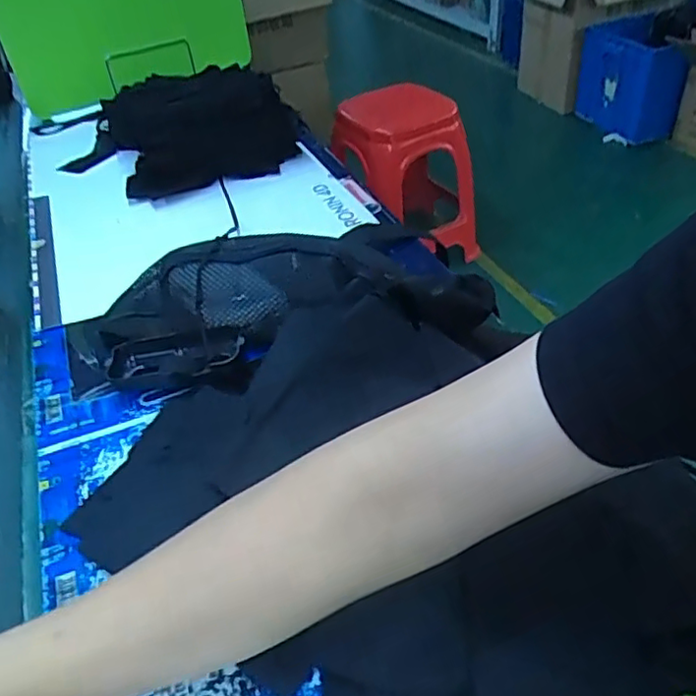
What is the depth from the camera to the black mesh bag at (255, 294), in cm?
56.9
